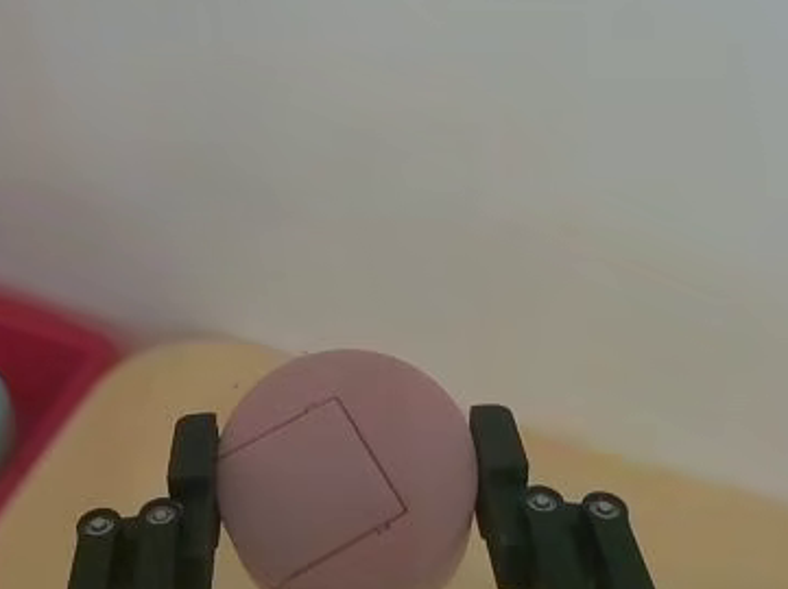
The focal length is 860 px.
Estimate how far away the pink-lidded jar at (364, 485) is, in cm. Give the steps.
Real size ≈ 4.9 cm
Edge pixels: (219, 485), (474, 485)
Apparent size = 474 − 219 = 255 px
Distance from the camera = focal length × real size / apparent size = 860 × 4.9 / 255 = 16.5 cm
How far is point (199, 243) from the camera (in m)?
0.354
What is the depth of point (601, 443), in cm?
33.6
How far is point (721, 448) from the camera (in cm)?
31.9
